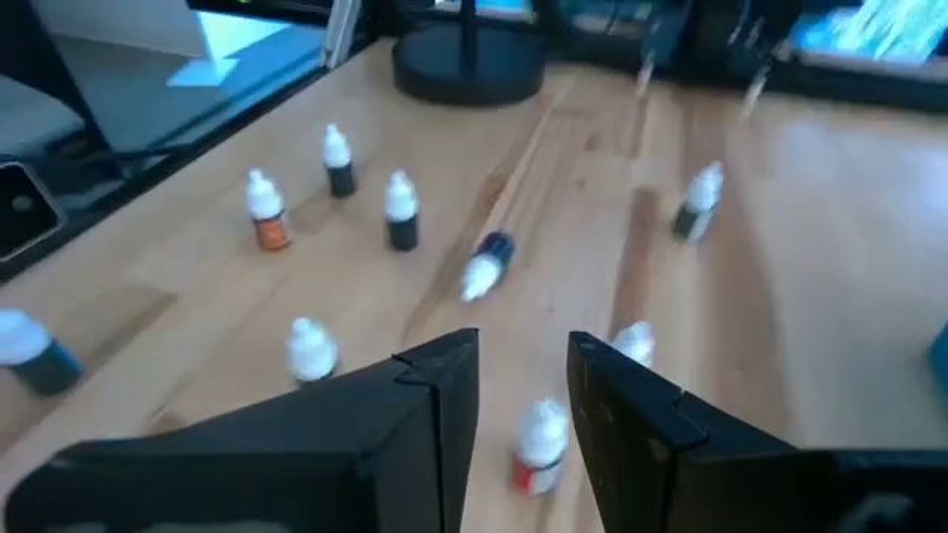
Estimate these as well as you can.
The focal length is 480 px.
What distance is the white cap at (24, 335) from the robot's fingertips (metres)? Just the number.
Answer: 0.213
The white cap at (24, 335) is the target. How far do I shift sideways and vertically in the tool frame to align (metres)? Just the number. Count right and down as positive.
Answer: [-0.196, 0.037]
